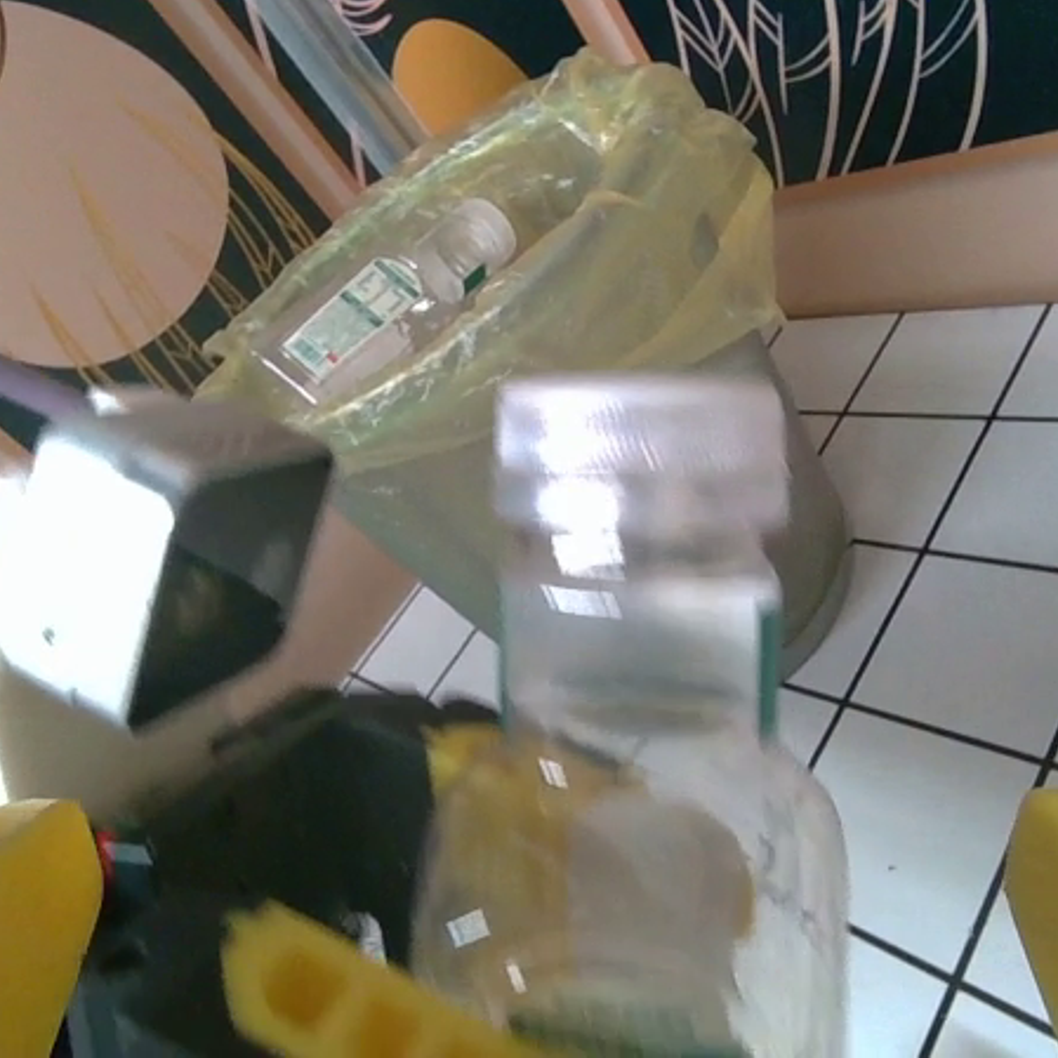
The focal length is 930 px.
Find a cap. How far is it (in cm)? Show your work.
Pixel: (658, 446)
Edge pixels: (498, 451), (785, 451)
Apparent span = 785 − 498 = 287 px
Actual span ≈ 3.7 cm
Depth = focal length × actual span / apparent span = 930 × 3.7 / 287 = 12.0 cm
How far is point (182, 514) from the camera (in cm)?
12.2
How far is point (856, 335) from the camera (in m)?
0.666
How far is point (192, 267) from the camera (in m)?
0.731
